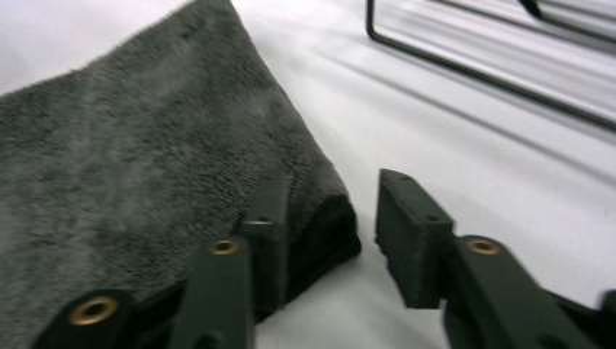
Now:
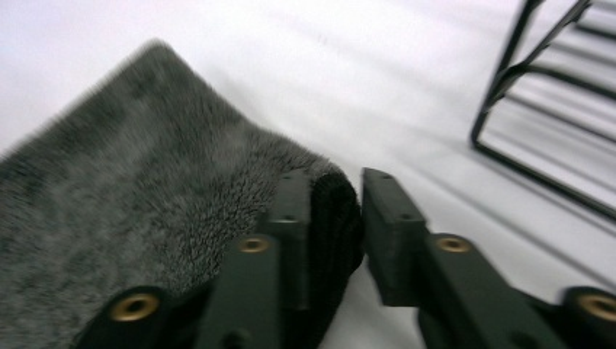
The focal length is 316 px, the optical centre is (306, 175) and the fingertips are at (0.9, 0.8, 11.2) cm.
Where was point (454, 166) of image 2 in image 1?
[356, 52]
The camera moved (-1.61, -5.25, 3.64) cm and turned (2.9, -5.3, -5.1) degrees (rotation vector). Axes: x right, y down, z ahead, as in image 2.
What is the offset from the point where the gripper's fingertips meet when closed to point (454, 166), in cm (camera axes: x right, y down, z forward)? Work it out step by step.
In image 1: (356, 52)
Lens distortion: small
Without the rotation = (356, 52) rotated by (-2.9, 5.3, 5.1) degrees = (395, 74)
Shift in y = 74 - 166 = -92 px
Pixels from centre = 74 - 175 = -101 px
Depth = (focal length * move down - pixels from centre * move ahead) / shift = (316 * (-5.25) - (-101) * 3.64) / (-92) = (-1659 - (-367.64)) / (-92) = -1291.36 / (-92) = 14.0 cm
Right of the camera = (x - centre x) * depth / focal length = (454 - 306) * 14.0 / 316 = 6.6 cm
Down from the camera = (y - centre y) * depth / focal length = (166 - 175) * 14.0 / 316 = -0.4 cm
Offset = (right, down, depth) - fingertips = (6.6, -0.4, 14.0) - (0.9, 0.8, 11.2) = (5.7, -1.2, 2.8) cm
Between the fingers? no
